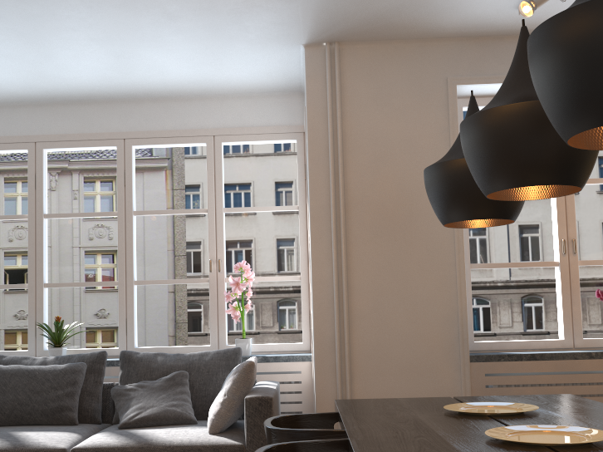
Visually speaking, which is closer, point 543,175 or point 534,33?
point 534,33

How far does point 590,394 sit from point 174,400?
2.53 metres

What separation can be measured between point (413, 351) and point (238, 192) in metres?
56.9

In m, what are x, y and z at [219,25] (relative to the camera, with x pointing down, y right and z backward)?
(-1.17, -0.48, -4.36)

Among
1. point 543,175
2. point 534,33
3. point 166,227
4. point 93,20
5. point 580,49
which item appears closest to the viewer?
point 580,49

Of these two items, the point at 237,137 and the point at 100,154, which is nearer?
the point at 237,137

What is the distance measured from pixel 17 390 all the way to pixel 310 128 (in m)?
2.49

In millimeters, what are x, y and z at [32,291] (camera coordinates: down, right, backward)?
(493, -2033, -5477)

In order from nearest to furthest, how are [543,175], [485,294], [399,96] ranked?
[543,175], [399,96], [485,294]

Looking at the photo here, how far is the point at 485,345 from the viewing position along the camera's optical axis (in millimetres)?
4705

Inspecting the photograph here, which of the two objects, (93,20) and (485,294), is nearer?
(93,20)

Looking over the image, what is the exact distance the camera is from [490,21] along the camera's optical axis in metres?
4.46

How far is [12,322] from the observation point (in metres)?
60.0

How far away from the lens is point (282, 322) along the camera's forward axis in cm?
5872

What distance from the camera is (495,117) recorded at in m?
2.12

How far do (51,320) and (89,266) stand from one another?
542 cm

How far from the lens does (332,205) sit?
4553mm

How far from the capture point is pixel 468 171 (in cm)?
277

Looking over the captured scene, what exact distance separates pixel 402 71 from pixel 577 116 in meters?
3.29

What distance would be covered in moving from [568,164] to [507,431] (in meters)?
0.83

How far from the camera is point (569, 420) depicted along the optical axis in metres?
2.54

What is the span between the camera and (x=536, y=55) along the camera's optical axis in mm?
1560

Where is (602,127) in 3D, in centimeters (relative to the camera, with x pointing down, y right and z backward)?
(-23, 69, -173)
